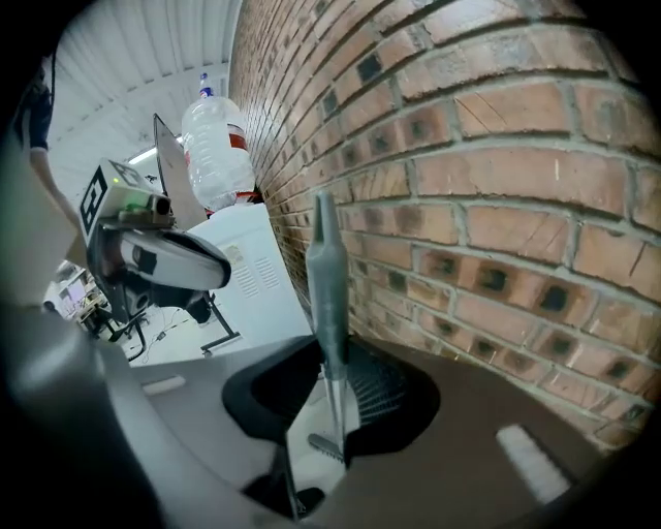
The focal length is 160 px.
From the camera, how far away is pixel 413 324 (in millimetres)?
280

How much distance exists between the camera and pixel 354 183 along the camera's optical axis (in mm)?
268

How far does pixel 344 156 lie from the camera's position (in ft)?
0.84

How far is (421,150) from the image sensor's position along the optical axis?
5.86 inches

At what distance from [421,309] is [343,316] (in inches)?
8.49

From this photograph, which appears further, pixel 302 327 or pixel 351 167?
pixel 302 327

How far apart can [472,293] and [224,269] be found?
27.7 centimetres

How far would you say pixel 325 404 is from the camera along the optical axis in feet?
1.88

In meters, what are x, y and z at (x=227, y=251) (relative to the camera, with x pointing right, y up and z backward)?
(-0.346, 0.034, -0.444)

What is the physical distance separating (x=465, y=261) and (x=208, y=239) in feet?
2.00

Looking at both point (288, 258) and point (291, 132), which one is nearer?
point (291, 132)

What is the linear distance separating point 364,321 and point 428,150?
44.7cm

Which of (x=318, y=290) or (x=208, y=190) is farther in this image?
(x=208, y=190)

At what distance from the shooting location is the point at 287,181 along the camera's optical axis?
528 mm

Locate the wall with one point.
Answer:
[496, 208]

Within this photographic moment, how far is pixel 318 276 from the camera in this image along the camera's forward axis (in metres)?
0.09

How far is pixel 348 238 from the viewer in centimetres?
35.5

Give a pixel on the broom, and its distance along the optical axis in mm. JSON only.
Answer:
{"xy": [328, 280], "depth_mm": 87}

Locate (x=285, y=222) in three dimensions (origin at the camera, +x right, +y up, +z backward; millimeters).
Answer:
(-247, 197, -746)
